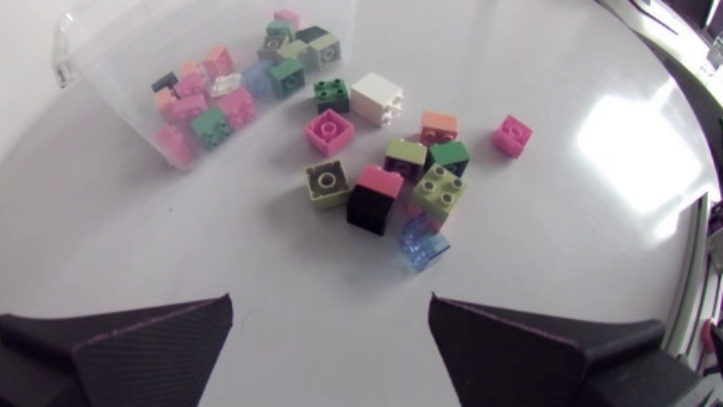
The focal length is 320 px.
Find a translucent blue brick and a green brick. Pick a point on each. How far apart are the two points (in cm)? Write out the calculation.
Translucent blue brick: pixel (424, 245), depth ≈ 21.1 cm
Green brick: pixel (437, 192), depth ≈ 21.8 cm
Gap across the image ≈ 3.9 cm
Depth gap = 21.8 - 21.1 = 0.7 cm
Total distance = sqrt(gap across the image^2 + depth gap^2) = sqrt(3.9^2 + 0.7^2) = 4.0 cm
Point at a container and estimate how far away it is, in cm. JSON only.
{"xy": [129, 35], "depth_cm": 13.7}
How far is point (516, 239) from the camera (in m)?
0.237
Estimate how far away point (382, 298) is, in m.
0.229
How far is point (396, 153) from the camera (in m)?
0.243
